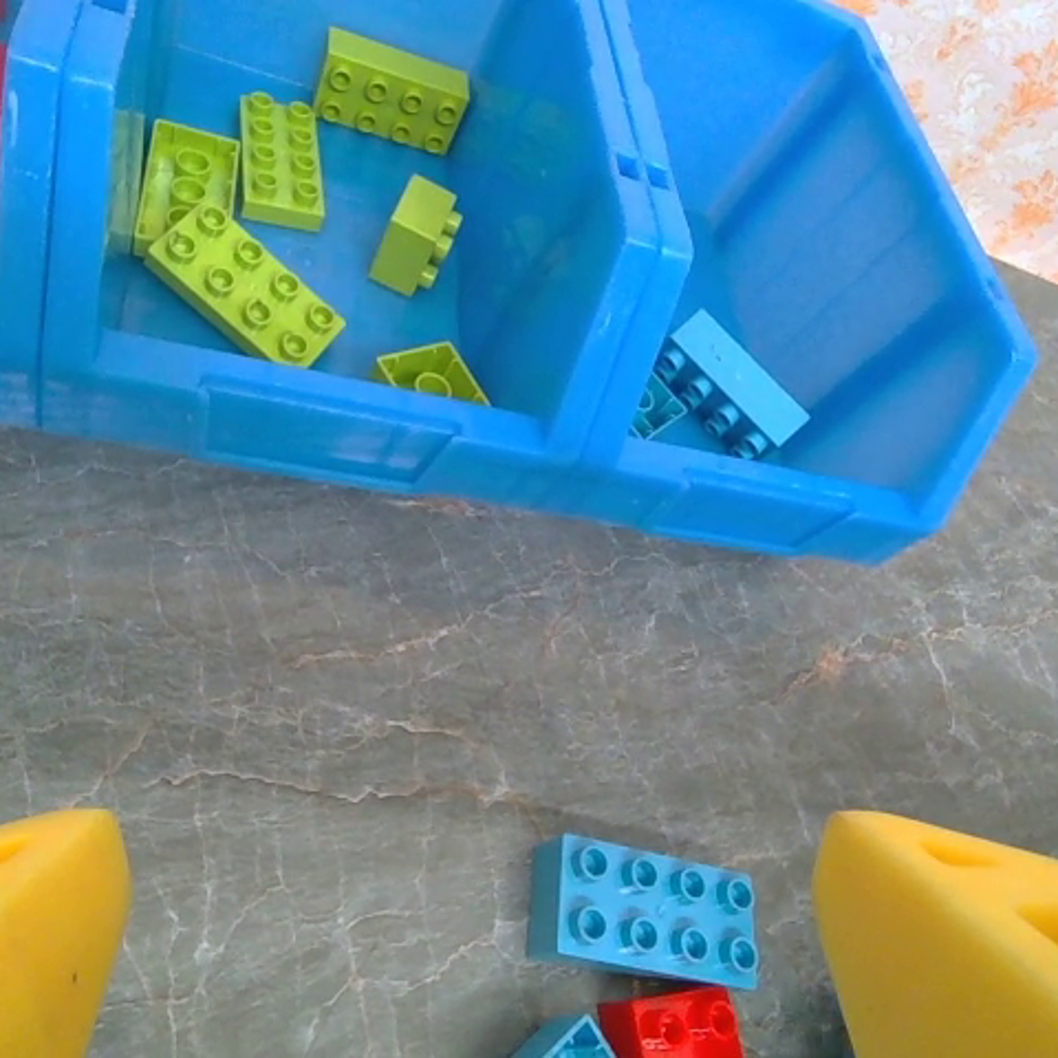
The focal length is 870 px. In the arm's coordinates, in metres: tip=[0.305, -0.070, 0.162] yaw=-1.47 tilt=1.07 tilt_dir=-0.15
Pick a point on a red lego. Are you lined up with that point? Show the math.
Red lego: pixel (693, 1023)
Spot straight below the gripper: (224, 980)
Offset right in the image ≈ 0.123 m
Offset up in the image ≈ -0.008 m
Image right, in the arm's axes = (cos(yaw), sin(yaw)) = (cos(-1.47), sin(-1.47)) = (0.101, -0.995)
Image up, in the arm's axes = (-sin(yaw), cos(yaw)) = (0.995, 0.101)
Move = offset right · image right + offset up · image up = 0.123 · (0.101, -0.995) + (-0.008) · (0.995, 0.101) = (0.004, -0.123) m
New position = tip + move = (0.305, -0.070) + (0.004, -0.123) = (0.309, -0.193) m
Length of the move = √(0.004² + (-0.123)²) = 0.123 m
Lined up (within 0.02 m)? 0.123 ≥ 0.02, so no
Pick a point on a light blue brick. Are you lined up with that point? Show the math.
Light blue brick: pixel (750, 413)
Spot straight below the gripper: (224, 980)
Offset right in the image ≈ 0.173 m
Offset up in the image ≈ 0.207 m
Image right, in the arm's axes = (cos(yaw), sin(yaw)) = (cos(-1.47), sin(-1.47)) = (0.101, -0.995)
Image up, in the arm's axes = (-sin(yaw), cos(yaw)) = (0.995, 0.101)
Move = offset right · image right + offset up · image up = 0.173 · (0.101, -0.995) + 0.207 · (0.995, 0.101) = (0.223, -0.151) m
New position = tip + move = (0.305, -0.070) + (0.223, -0.151) = (0.528, -0.221) m
Length of the move = √(0.223² + (-0.151)²) = 0.269 m
Lined up (within 0.02 m)? 0.269 ≥ 0.02, so no
